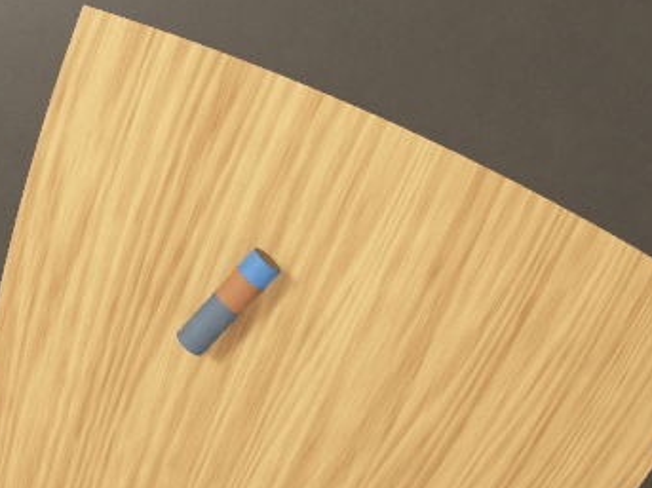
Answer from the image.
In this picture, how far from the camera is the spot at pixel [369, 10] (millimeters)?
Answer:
About 232 mm.
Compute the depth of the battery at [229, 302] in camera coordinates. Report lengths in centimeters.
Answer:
About 24.5 cm.
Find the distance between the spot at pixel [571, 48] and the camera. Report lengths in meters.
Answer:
About 0.242 m.
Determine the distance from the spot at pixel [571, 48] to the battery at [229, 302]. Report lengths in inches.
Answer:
About 6.9 in.
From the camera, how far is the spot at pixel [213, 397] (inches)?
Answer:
About 10.7 in.
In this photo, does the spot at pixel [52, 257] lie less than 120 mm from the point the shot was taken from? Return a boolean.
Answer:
False
